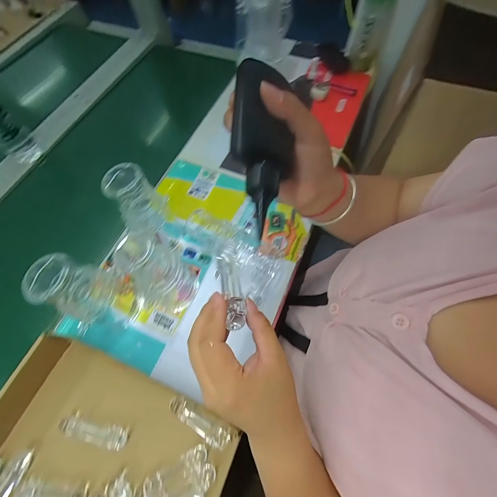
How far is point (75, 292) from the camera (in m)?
0.322
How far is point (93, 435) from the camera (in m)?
0.337
